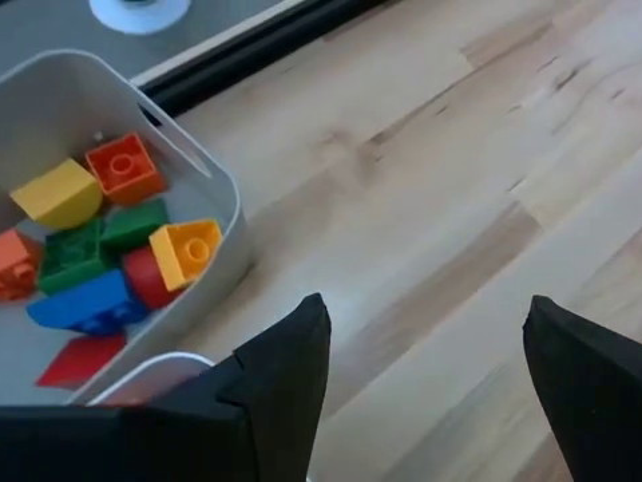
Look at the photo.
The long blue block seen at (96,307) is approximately 3 cm in width.
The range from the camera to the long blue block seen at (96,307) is 23 cm.
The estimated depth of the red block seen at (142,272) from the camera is 24 cm.
